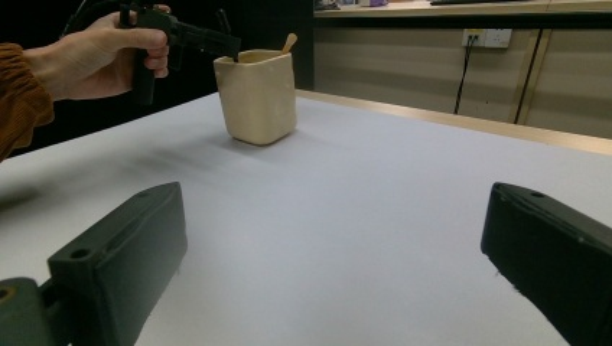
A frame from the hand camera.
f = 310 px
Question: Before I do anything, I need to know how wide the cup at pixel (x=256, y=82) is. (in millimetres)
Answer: I'd put it at 100 mm.

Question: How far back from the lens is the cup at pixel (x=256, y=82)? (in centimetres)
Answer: 37.9 cm or so.

